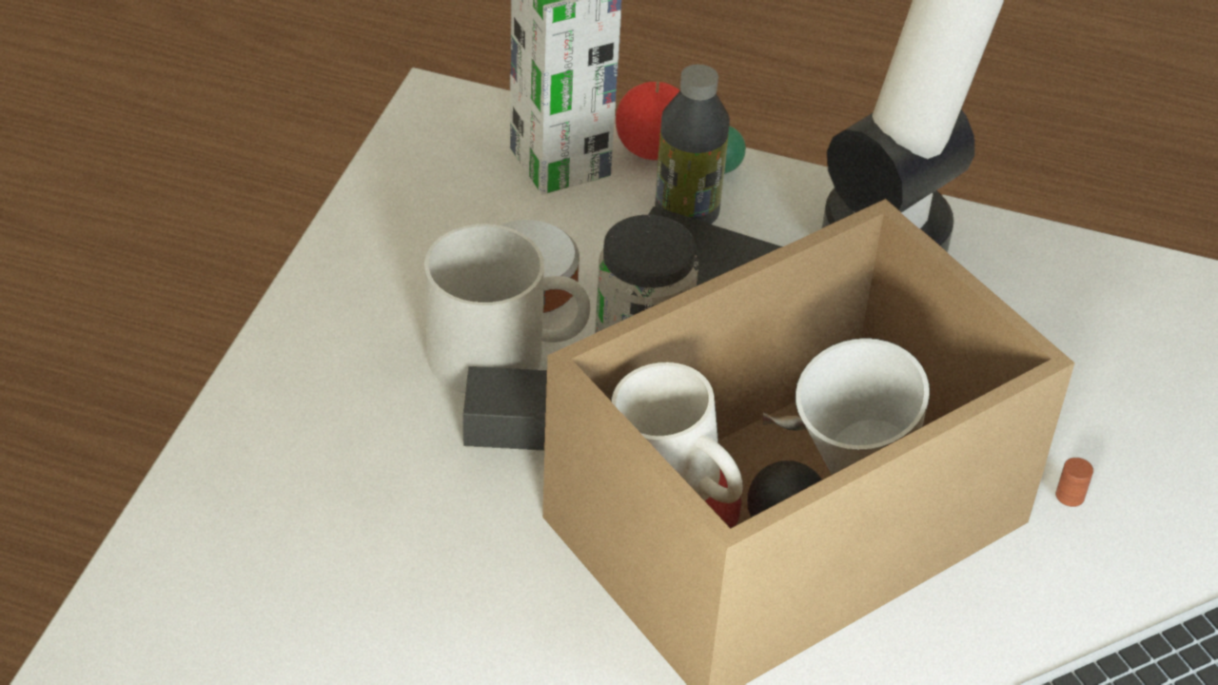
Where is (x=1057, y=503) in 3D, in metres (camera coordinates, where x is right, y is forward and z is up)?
(0.336, 1.550, -0.121)

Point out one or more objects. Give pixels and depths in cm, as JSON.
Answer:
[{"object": "mug", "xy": [675, 411], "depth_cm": 145.2}]

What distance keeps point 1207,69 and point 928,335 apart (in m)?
1.684

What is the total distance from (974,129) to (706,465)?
1.612 meters

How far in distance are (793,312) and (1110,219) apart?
138.2 centimetres

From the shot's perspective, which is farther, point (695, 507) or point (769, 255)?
point (769, 255)

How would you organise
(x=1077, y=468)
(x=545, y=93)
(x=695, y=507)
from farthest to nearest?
1. (x=545, y=93)
2. (x=1077, y=468)
3. (x=695, y=507)

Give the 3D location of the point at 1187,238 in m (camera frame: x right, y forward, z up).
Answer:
(0.774, 2.769, 0.139)

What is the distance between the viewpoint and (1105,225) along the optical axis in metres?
2.779

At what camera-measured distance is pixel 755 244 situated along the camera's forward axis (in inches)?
67.23

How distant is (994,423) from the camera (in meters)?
1.400

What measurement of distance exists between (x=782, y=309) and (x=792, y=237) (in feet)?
0.796

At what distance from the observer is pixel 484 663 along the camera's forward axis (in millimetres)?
1424

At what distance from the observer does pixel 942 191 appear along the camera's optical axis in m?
2.815

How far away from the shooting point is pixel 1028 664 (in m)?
1.443

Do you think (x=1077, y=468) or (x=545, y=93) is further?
(x=545, y=93)

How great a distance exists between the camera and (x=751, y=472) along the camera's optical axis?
155.4 cm

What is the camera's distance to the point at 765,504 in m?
1.446
